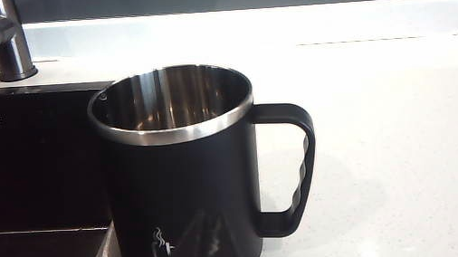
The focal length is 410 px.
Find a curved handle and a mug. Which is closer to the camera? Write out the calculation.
Curved handle: at (282, 223), depth ≈ 24.2 cm
Mug: at (156, 143), depth ≈ 18.1 cm
Comparison: 18.1 < 24.2
Closer to the camera: mug
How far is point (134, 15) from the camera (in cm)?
61.9
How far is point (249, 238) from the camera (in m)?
0.23
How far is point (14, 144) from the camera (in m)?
0.49
